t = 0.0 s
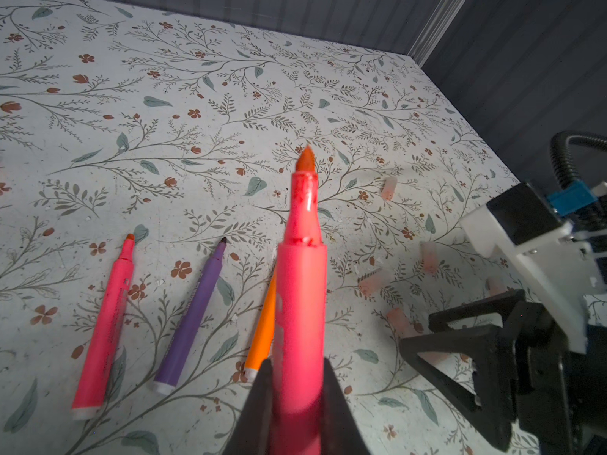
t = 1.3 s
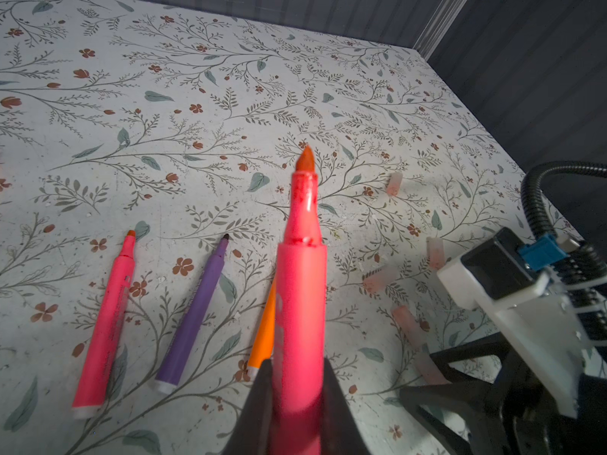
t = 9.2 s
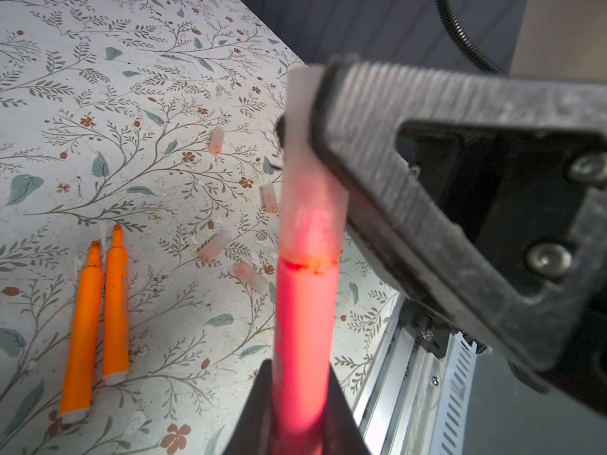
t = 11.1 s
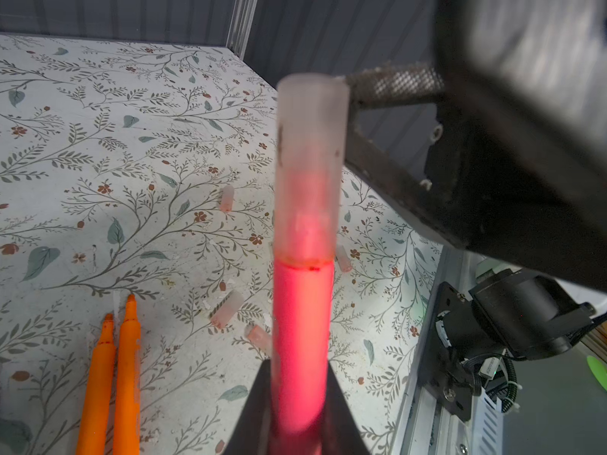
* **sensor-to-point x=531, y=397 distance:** 15.4 in.
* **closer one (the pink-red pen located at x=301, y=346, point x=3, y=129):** The pink-red pen located at x=301, y=346.
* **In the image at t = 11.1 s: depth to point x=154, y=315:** 9.2 in.
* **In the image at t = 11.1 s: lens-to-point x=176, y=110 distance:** 16.6 in.
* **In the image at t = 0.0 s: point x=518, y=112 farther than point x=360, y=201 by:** 9.2 in.
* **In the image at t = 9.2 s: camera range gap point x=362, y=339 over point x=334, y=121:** 10.0 in.
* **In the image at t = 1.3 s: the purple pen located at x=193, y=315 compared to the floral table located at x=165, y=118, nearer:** The purple pen.
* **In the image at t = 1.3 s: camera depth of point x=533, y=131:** 22.2 in.
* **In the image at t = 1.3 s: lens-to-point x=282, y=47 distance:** 18.2 in.
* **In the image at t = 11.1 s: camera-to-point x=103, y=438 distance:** 6.7 in.
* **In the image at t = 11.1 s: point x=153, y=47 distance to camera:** 20.0 in.
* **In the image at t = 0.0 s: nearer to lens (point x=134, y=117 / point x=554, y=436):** Point x=554, y=436.
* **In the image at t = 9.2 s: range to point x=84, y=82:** 11.6 in.
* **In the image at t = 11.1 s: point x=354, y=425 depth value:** 2.4 in.
